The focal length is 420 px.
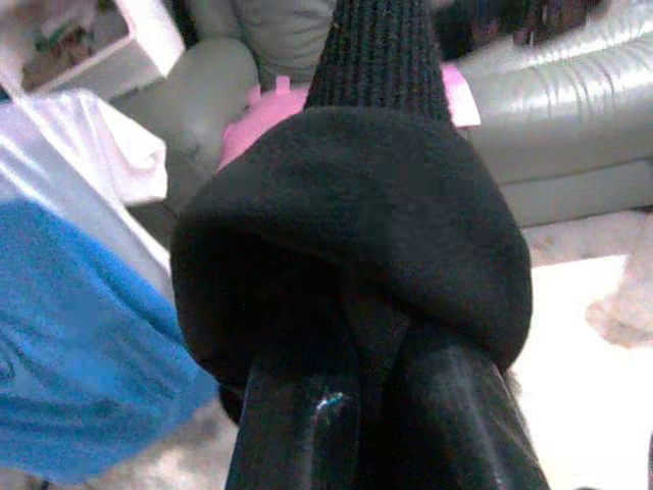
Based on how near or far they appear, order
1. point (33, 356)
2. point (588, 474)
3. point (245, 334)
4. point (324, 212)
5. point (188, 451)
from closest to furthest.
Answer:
point (324, 212) → point (245, 334) → point (33, 356) → point (588, 474) → point (188, 451)

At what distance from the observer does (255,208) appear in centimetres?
6.0

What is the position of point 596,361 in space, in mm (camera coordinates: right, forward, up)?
(573, 865, -245)

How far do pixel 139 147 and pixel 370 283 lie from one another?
0.772 meters

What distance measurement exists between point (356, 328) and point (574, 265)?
1.137 meters

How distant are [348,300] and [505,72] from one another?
102.0 cm

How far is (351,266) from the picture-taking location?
61 millimetres

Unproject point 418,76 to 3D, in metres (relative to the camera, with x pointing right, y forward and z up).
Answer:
(0.019, 0.083, 0.035)

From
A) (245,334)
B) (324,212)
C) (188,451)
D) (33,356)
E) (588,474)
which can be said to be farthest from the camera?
(188,451)

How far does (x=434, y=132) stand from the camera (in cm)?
6.9

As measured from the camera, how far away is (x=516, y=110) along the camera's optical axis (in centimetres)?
86.3

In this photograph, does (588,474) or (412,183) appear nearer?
(412,183)

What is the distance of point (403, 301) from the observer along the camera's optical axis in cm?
6.3

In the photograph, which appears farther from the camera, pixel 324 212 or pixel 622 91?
pixel 622 91

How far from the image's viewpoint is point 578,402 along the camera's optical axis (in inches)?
32.34

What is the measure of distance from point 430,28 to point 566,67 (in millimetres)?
982

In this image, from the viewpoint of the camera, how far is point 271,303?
0.076 m

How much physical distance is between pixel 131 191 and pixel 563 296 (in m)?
0.978

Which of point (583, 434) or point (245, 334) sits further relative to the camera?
point (583, 434)

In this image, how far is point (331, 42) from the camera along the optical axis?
90mm

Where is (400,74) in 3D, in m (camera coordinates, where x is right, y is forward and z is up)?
(0.015, 0.082, 0.035)

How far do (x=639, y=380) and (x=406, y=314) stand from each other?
3.325 ft

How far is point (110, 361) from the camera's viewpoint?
2.224 feet
